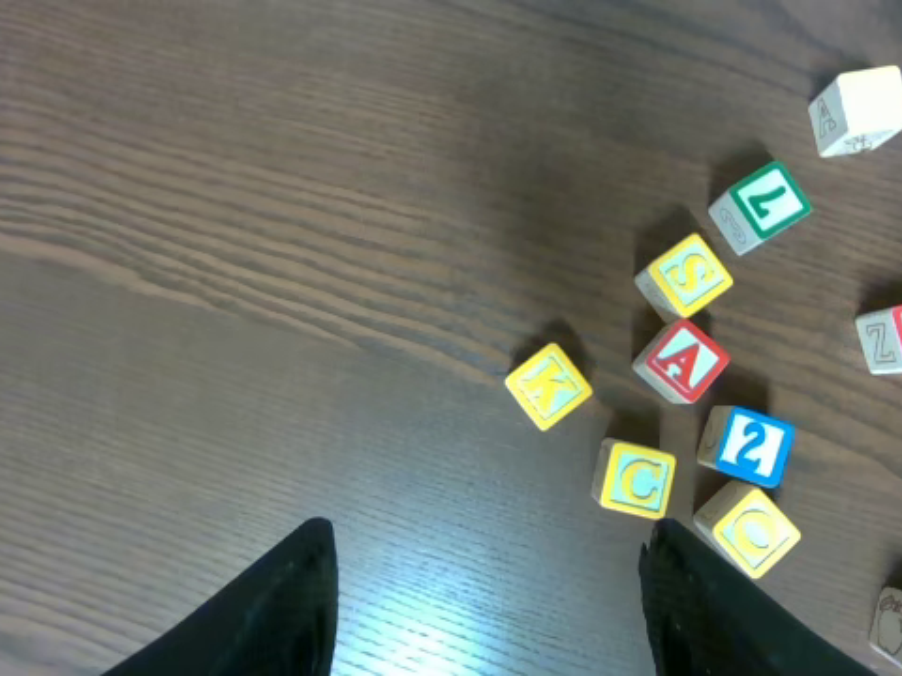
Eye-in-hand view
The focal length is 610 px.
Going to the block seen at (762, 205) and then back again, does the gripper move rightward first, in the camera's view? yes
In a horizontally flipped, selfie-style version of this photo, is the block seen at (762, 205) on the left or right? left
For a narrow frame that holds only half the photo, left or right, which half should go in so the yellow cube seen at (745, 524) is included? right
